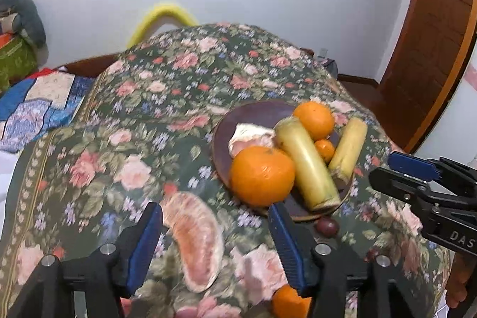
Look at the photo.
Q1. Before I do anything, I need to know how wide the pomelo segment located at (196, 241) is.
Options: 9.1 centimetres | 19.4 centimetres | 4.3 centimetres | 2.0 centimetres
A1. 4.3 centimetres

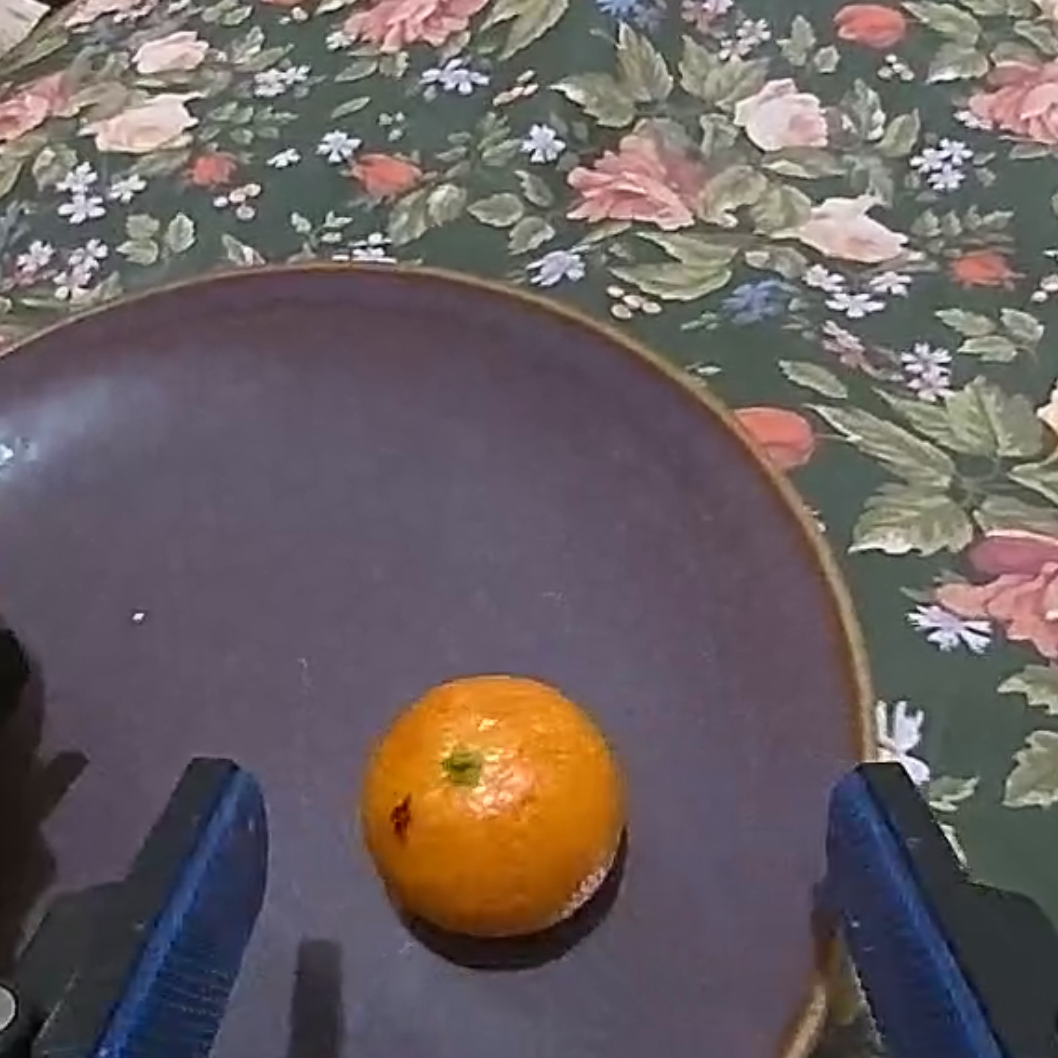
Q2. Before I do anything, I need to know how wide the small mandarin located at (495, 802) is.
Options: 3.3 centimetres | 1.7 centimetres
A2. 3.3 centimetres

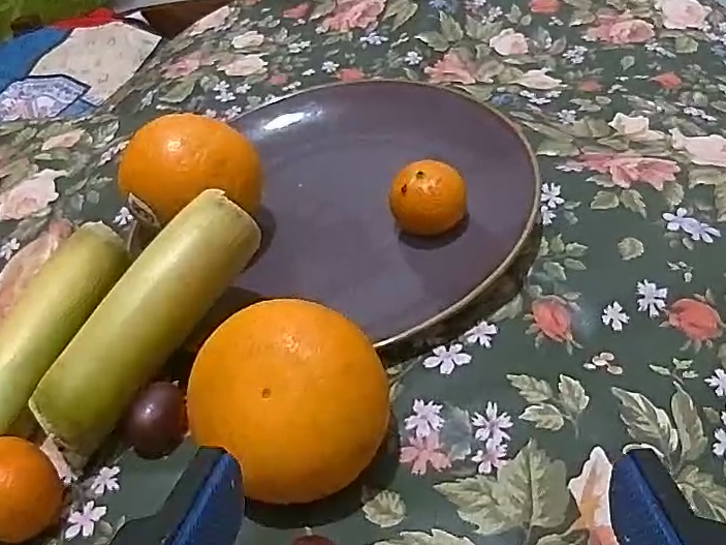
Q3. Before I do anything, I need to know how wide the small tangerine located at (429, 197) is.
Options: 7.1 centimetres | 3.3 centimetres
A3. 3.3 centimetres

